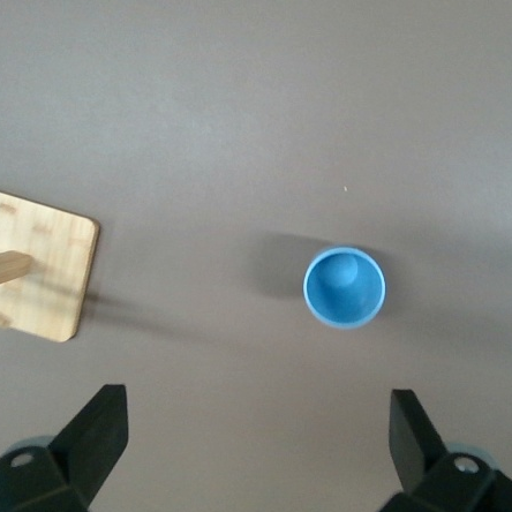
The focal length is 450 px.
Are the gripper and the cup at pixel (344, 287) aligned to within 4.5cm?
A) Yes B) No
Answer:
B
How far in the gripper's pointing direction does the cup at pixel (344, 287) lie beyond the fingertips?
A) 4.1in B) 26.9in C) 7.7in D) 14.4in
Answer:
D
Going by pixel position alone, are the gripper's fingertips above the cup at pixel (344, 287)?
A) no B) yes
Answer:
A
